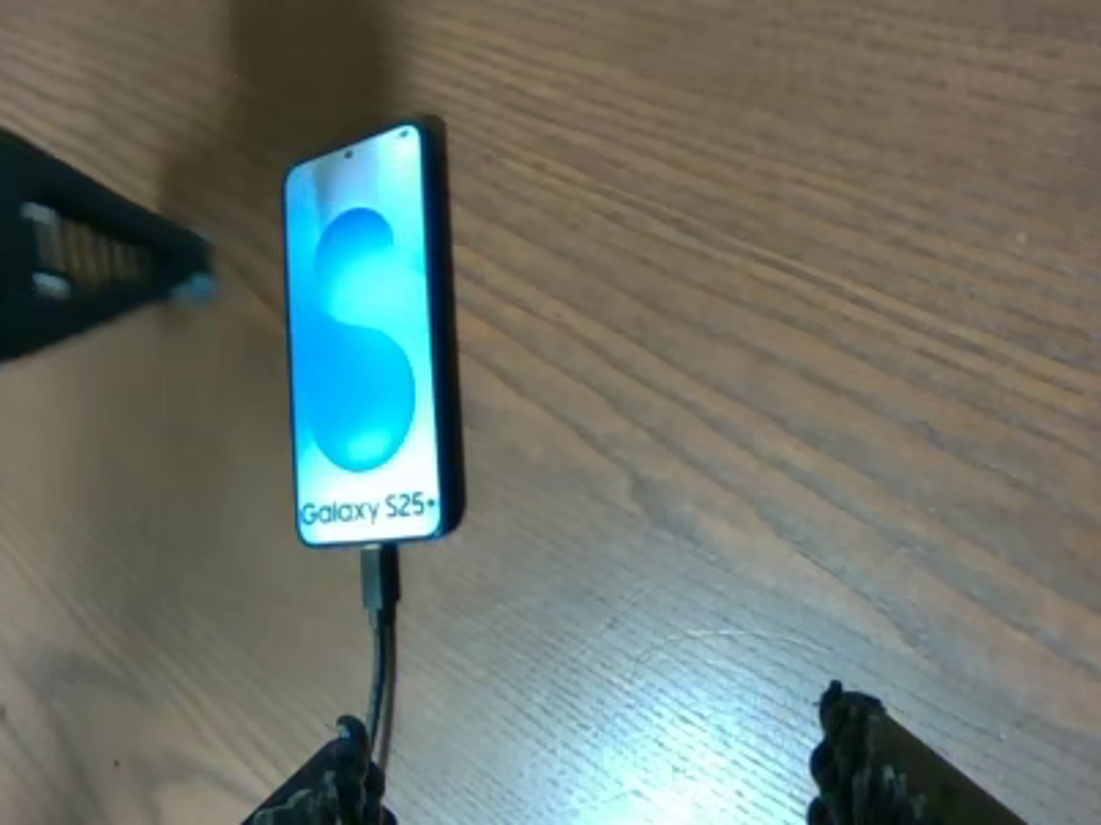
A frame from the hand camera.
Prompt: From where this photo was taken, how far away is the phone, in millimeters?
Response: I'd estimate 340 millimetres.

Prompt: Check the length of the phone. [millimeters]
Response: I'd put the phone at 154 millimetres.

